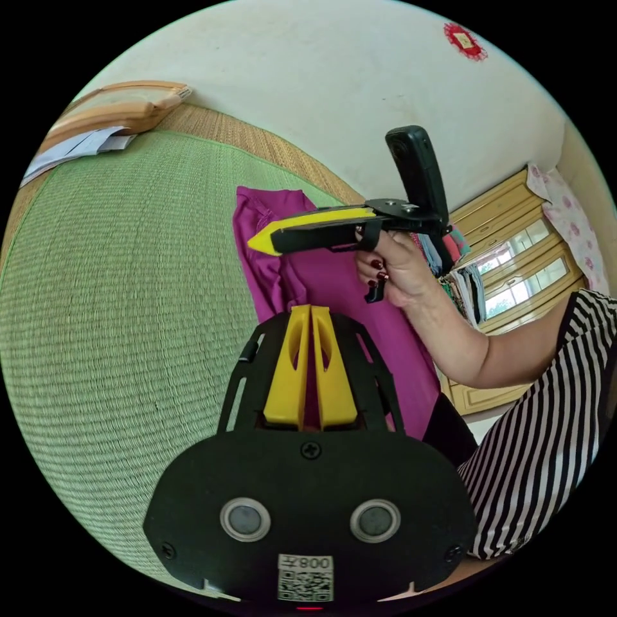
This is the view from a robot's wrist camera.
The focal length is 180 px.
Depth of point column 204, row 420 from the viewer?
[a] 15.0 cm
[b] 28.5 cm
[a]
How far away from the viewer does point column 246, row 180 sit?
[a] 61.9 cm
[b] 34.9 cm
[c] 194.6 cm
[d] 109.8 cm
[b]
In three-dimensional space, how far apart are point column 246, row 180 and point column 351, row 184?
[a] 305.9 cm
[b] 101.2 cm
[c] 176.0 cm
[b]
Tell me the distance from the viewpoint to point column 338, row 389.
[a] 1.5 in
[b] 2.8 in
[b]
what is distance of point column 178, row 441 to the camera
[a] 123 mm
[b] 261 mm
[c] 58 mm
[a]
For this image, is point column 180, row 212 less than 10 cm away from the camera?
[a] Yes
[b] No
[b]
